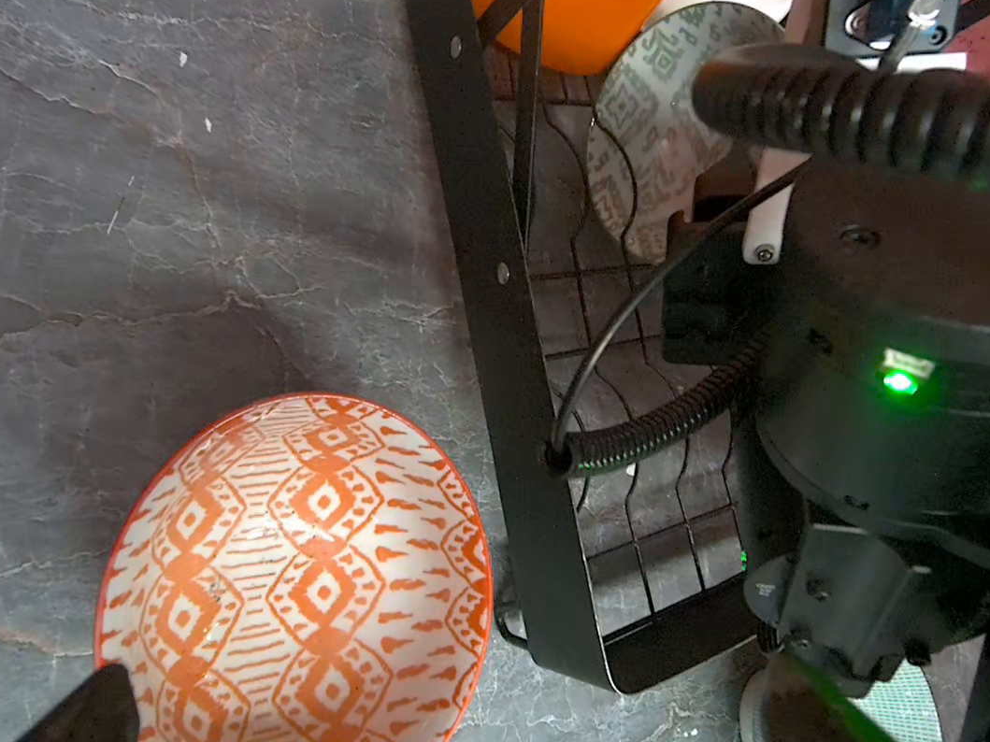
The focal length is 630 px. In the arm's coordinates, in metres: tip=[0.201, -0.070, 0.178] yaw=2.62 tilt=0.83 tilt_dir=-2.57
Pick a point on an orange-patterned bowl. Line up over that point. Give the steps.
Orange-patterned bowl: at (297, 589)
Going straight down, the gripper lands at: (254, 589)
Error right in the picture ≈ 0.015 m
Error up in the picture ≈ 0.000 m
Picture right, in the arm's axes = (cos(yaw), sin(yaw)) = (cos(2.62), sin(2.62)) = (-0.867, 0.498)
Picture up, in the arm's axes = (-sin(yaw), cos(yaw)) = (-0.498, -0.867)
Move = error right * picture right + error up * picture up = 0.015 * (-0.867, 0.498) + 0.000 * (-0.498, -0.867) = (-0.013, 0.007) m
Target = tip + move = (0.201, -0.070) + (-0.013, 0.007) = (0.188, -0.063) m
Length of the move = sqrt((-0.013)^2 + 0.007^2) = 0.015 m
Already lined up (within 0.02 m)? 0.015 < 0.02, so yes
